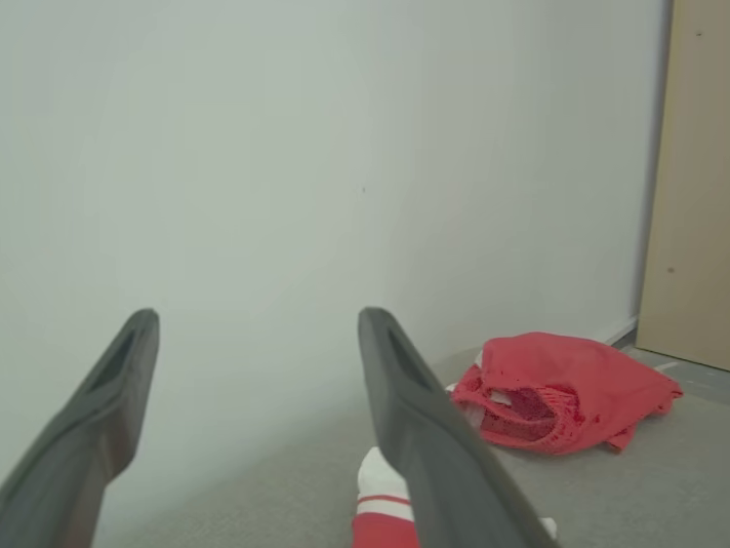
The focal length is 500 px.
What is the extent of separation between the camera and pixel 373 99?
2.232 ft

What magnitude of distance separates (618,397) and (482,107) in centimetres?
51.9

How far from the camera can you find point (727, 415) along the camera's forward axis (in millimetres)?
530

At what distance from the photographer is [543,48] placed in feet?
3.095

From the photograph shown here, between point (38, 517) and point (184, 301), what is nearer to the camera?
point (38, 517)

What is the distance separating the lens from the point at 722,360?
1.309m

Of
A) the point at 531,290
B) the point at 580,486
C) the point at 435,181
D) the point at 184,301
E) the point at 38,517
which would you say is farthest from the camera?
the point at 531,290

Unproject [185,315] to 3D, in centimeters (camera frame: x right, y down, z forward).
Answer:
(-19.7, 4.5, 52.2)

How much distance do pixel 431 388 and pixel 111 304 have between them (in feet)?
1.496

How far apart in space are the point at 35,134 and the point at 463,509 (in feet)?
1.552

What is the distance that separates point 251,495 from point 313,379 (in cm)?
29.3

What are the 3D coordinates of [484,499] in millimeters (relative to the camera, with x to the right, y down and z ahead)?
(16, 31, 71)

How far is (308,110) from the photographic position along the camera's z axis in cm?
60.8

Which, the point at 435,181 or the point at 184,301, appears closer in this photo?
the point at 184,301

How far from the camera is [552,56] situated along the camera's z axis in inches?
37.97

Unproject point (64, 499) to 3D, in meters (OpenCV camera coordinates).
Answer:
(-0.040, 0.030, 0.057)

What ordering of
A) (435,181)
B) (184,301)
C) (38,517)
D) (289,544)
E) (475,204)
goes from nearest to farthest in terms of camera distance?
(38,517)
(289,544)
(184,301)
(435,181)
(475,204)

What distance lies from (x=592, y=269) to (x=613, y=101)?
34.6 cm

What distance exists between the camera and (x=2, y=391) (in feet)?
1.294

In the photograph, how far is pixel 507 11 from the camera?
2.812 feet

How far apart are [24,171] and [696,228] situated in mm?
1388

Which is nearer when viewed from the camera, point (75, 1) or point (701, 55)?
point (75, 1)

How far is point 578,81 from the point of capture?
1.040m
